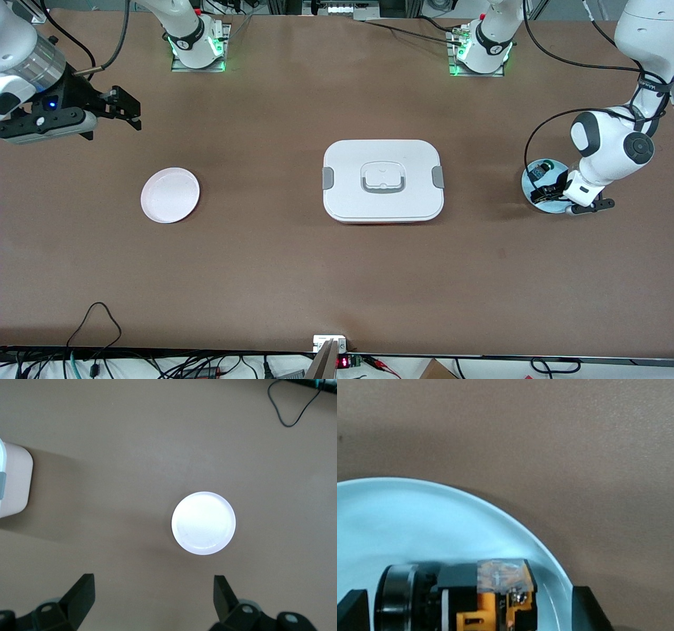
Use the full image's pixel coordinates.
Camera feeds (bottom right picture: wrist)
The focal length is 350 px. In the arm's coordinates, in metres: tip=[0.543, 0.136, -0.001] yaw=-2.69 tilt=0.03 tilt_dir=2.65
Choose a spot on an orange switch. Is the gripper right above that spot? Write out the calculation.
Orange switch: pixel (461, 607)
Going straight down, the gripper lands at: (472, 594)
Gap right in the image: about -0.003 m
Gap up in the image: about 0.009 m (as if seen from straight overhead; perspective puts the point's pixel below the landing spot)
Image right, in the arm's axes = (cos(yaw), sin(yaw)) = (cos(-2.69), sin(-2.69)) = (-0.900, -0.436)
Image up, in the arm's axes = (-sin(yaw), cos(yaw)) = (0.436, -0.900)
Move = gap right * image right + gap up * image up = -0.003 * (-0.900, -0.436) + 0.009 * (0.436, -0.900) = (0.007, -0.007) m
Target = tip + move = (0.543, 0.136) + (0.007, -0.007) = (0.550, 0.129) m
Distance to move = sqrt(0.007^2 + (-0.007)^2) = 0.010 m
Lined up (within 0.02 m)? 0.010 < 0.02, so yes
